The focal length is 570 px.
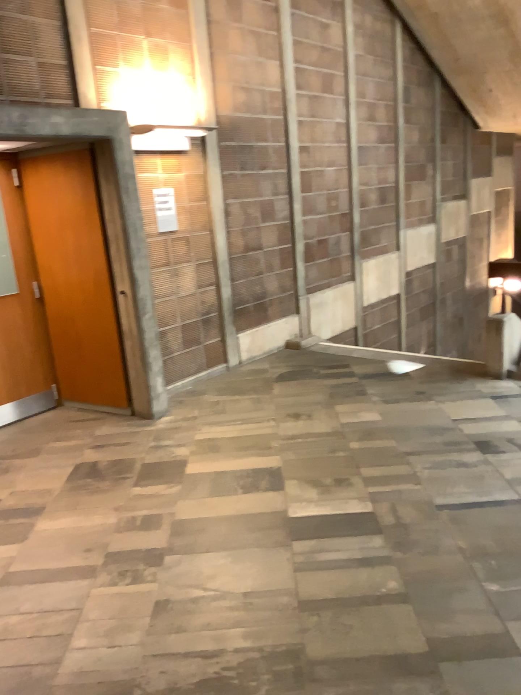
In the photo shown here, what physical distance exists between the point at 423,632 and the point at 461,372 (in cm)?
309

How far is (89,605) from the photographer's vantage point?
7.90 ft

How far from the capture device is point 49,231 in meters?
4.41

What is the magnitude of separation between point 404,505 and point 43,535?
6.16 feet

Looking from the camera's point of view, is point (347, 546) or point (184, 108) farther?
point (184, 108)

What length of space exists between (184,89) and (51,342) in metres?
2.39

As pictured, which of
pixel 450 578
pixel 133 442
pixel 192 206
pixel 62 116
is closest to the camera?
pixel 450 578

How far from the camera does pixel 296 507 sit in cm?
303

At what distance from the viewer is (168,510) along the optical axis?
310 centimetres

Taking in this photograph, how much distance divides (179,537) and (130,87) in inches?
134

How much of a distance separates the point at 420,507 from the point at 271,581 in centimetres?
91

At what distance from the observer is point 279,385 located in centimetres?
488

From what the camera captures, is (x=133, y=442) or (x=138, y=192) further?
(x=138, y=192)

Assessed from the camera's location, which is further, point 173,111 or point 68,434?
point 173,111

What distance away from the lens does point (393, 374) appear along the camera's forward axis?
494cm

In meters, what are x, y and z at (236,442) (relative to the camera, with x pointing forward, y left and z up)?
(3.88, 0.16, -0.70)

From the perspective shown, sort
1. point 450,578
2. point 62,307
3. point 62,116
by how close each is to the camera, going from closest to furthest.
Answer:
point 450,578 < point 62,116 < point 62,307

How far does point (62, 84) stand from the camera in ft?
13.1

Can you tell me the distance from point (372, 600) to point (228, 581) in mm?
618

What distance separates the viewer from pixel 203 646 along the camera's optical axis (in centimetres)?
214

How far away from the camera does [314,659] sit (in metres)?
2.05

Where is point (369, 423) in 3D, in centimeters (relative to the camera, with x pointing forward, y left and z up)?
(402, -77, -59)

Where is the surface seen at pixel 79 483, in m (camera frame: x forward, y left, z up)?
(3.50, 1.11, -0.88)
